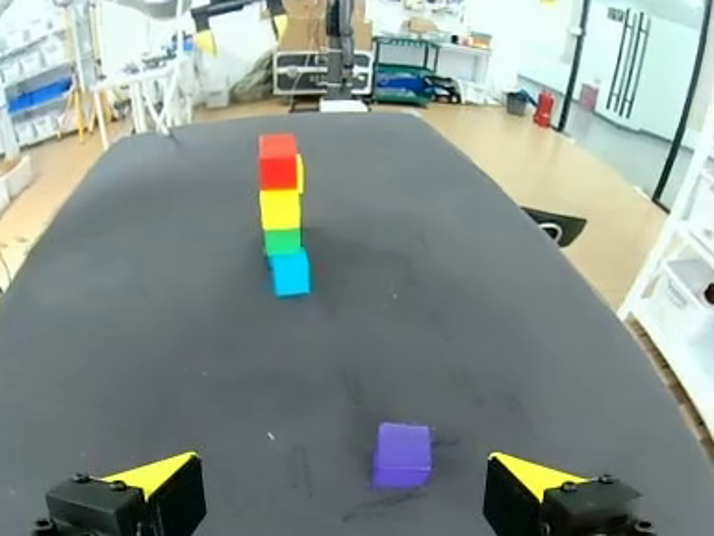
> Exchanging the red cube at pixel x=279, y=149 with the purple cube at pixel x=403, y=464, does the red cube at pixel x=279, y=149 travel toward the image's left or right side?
right
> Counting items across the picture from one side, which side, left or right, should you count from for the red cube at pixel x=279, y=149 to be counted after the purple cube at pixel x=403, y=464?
right
